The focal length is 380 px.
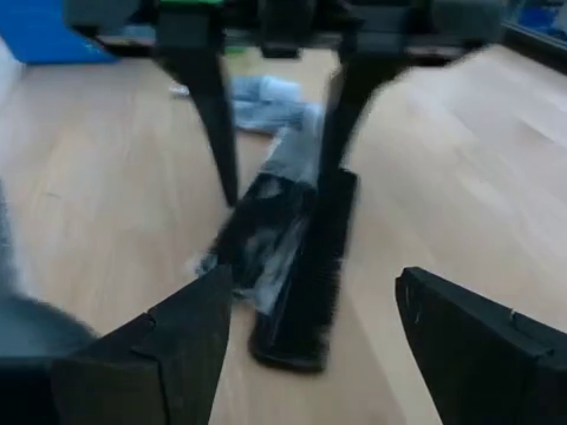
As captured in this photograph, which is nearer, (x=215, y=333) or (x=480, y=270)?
(x=215, y=333)

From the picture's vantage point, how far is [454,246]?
0.606 ft

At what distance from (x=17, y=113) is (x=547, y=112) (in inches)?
15.83

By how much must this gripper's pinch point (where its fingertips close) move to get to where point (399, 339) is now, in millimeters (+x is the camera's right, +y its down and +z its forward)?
(35, 28, 35)

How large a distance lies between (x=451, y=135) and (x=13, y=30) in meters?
0.366

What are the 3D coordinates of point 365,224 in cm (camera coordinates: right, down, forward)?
(4.1, 0.6, 19.4)

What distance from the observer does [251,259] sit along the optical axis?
0.164 meters

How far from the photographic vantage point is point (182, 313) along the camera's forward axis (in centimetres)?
7.5

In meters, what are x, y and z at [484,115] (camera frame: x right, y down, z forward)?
(0.155, -0.075, 0.298)

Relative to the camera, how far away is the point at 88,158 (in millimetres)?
231

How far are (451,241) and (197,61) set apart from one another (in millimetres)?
143

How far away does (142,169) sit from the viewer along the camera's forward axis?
0.224 meters

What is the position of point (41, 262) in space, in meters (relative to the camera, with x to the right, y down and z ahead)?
(-0.106, 0.022, 0.166)

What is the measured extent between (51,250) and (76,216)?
0.079 ft

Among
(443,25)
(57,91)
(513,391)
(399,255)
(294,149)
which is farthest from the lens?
(57,91)

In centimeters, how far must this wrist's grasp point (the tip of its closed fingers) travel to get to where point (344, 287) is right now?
5.7

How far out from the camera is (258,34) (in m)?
0.174

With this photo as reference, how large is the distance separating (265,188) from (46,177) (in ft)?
0.414

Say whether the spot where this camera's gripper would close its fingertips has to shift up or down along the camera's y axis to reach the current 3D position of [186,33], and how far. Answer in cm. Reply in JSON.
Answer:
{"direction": "up", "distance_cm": 9.3}

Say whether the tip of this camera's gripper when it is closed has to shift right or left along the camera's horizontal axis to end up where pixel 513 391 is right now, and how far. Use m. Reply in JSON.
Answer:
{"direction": "right", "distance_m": 0.029}

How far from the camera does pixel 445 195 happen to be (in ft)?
0.708

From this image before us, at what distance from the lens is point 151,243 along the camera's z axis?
0.582ft

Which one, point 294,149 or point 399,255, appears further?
point 294,149

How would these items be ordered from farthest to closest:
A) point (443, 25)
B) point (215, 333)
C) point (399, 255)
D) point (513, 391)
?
point (399, 255), point (443, 25), point (215, 333), point (513, 391)

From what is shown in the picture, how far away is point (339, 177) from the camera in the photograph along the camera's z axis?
0.218 meters

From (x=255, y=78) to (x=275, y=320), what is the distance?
0.200m
